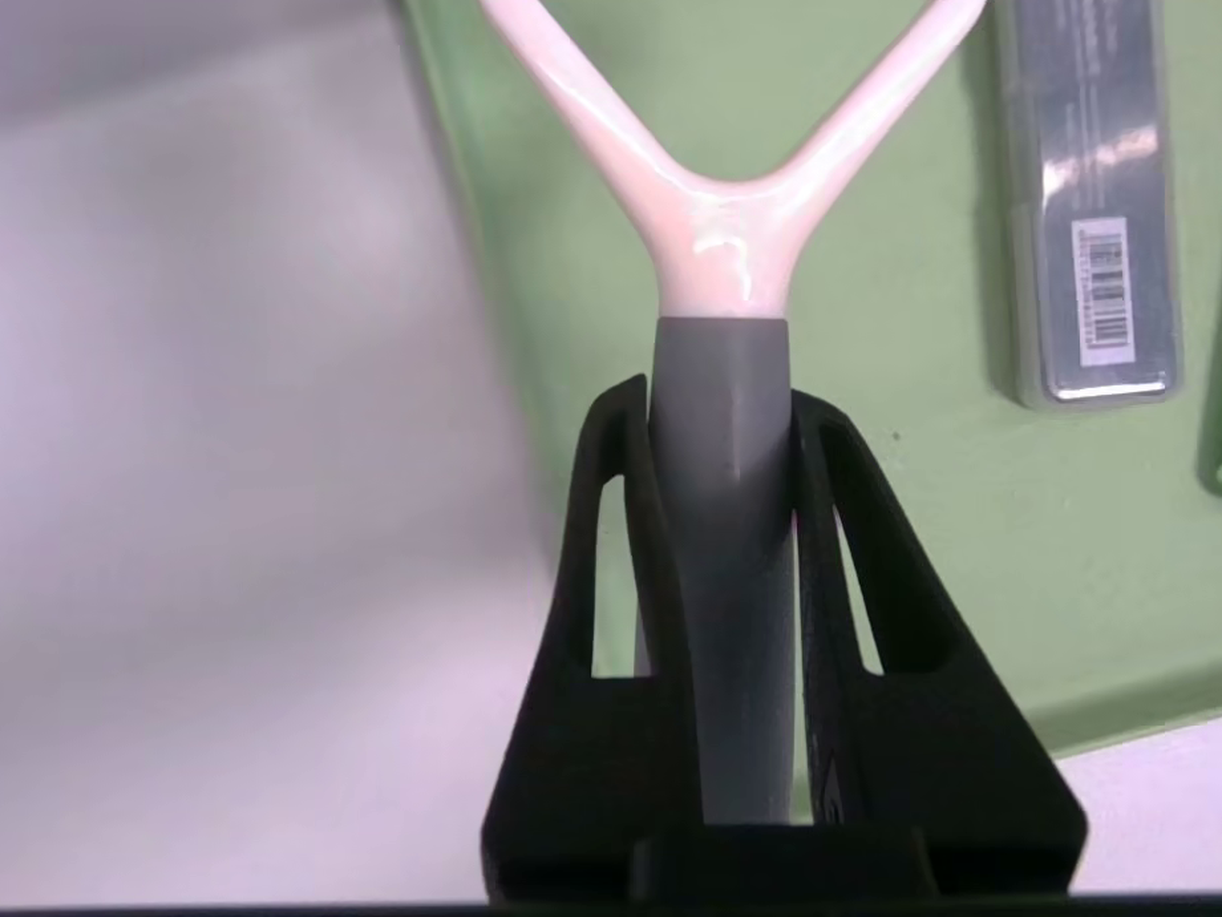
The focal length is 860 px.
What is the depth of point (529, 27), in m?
0.114
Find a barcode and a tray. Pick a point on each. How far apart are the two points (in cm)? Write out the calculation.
Barcode: at (1100, 234), depth ≈ 19.8 cm
Tray: at (1165, 606), depth ≈ 21.7 cm
Difference across the image ≈ 9.4 cm
Depth difference = 21.7 - 19.8 = 1.9 cm
Total distance = sqrt(difference across the image^2 + depth difference^2) = sqrt(9.4^2 + 1.9^2) = 9.6 cm
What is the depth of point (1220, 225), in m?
0.210
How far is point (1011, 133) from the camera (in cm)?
20.7
